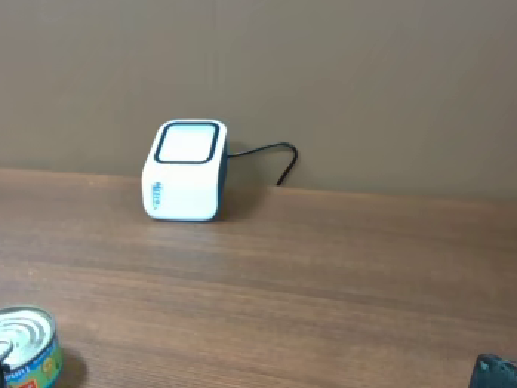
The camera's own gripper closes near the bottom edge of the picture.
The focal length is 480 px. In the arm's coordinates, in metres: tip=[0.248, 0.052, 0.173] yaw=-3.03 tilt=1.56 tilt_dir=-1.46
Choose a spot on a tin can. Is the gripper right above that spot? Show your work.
Tin can: at (12, 332)
Where the gripper would land: below the picture
Offset right in the picture ~ -0.170 m
Offset up in the picture ~ 0.199 m
Picture right, in the arm's axes = (cos(yaw), sin(yaw)) = (cos(-3.03), sin(-3.03)) = (-0.994, -0.111)
Picture up, in the arm's axes = (-sin(yaw), cos(yaw)) = (0.111, -0.994)
Move = offset right * picture right + offset up * picture up = -0.170 * (-0.994, -0.111) + 0.199 * (0.111, -0.994) = (0.191, -0.179) m
Target = tip + move = (0.248, 0.052) + (0.191, -0.179) = (0.439, -0.127) m
Distance to move = sqrt(0.191**2 + (-0.179)**2) = 0.262 m
Lined up (within 0.02 m)? 0.262 >= 0.02, so no
